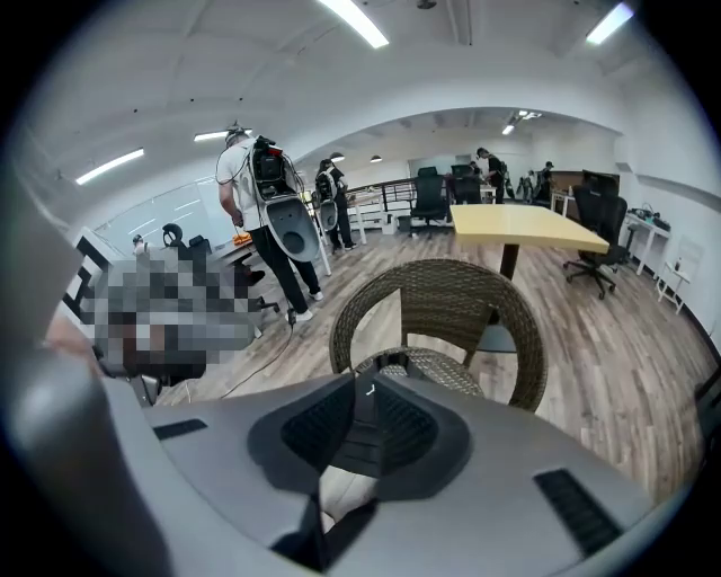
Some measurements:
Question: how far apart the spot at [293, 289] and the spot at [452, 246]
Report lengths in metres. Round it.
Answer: 2.17 metres

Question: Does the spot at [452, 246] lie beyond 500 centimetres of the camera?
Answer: no

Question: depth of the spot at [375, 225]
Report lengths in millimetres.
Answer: 3711 millimetres

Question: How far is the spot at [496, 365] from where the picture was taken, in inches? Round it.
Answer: 31 inches

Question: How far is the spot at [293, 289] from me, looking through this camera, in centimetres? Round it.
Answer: 135 centimetres

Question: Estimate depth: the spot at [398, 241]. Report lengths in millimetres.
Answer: 2778 millimetres

